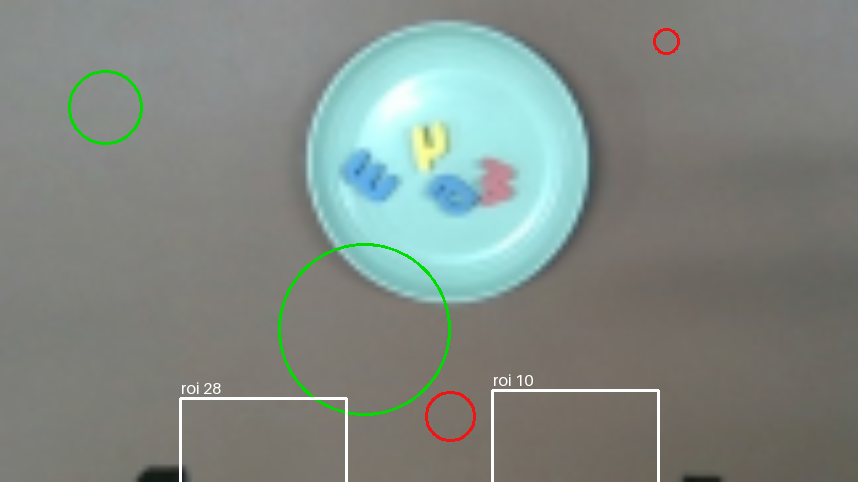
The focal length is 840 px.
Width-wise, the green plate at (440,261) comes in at twenty centimetres.
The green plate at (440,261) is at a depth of sixty-two centimetres.
